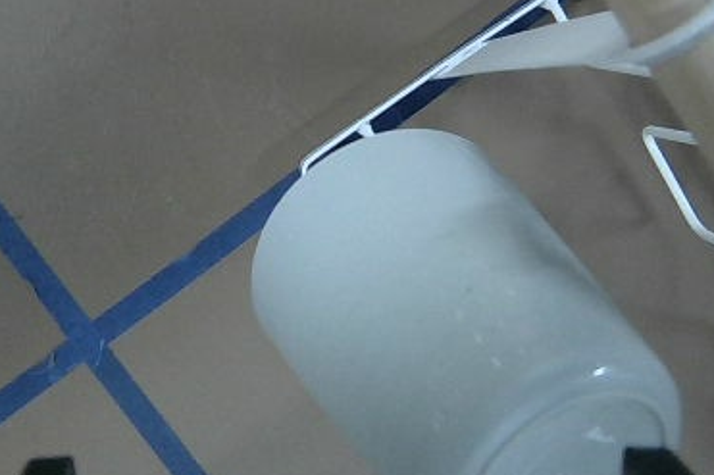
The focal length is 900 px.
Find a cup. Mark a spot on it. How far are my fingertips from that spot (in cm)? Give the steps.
Where the fingertips would meet: pixel (342, 472), depth ≈ 16.0 cm
Cup: pixel (451, 333), depth ≈ 17.3 cm
Ahead = object depth - fingertip depth = 17.3 - 16.0 = 1.3 cm
Right of the fingertips ≈ 2.2 cm
Down from the fingertips ≈ -2.2 cm
Distance = sqrt(ahead^2 + right^2 + down^2) = sqrt(1.3^2 + 2.2^2 + (-2.2)^2) = 3.4 cm
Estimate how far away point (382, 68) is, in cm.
31.8
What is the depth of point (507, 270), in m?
0.179
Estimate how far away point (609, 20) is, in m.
0.178
